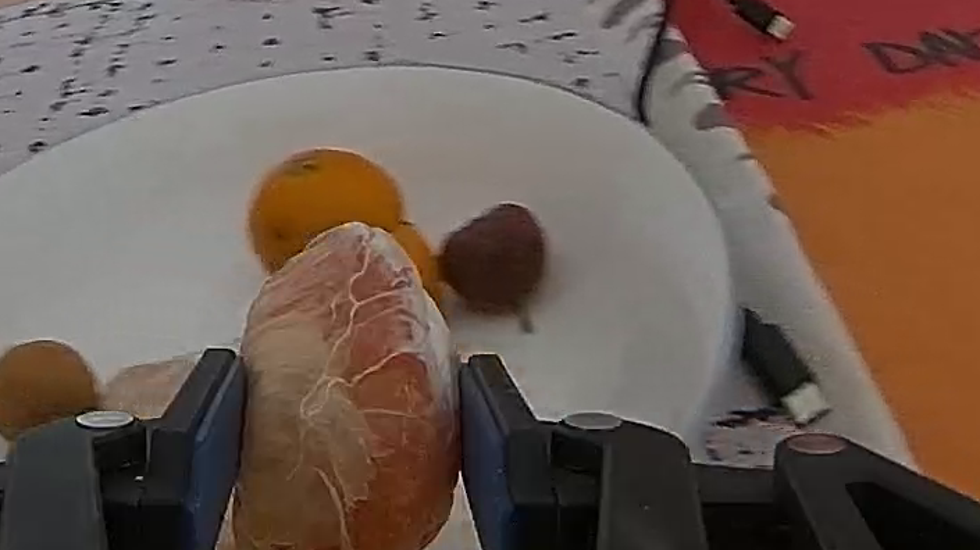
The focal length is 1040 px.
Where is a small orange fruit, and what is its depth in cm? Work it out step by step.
Pixel: (324, 190)
Opposite edges: (249, 225), (388, 175)
Size in the image = √((388 - 249)² + (225 - 175)²) = 148 px
True size ≈ 3.6 cm
Depth = focal length × true size / size in the image = 1040 × 3.6 / 148 = 25.3 cm
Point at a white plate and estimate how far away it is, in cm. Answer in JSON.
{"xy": [116, 247], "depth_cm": 27.7}
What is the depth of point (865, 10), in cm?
36.9
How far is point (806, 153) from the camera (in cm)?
29.3
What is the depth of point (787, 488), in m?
0.08
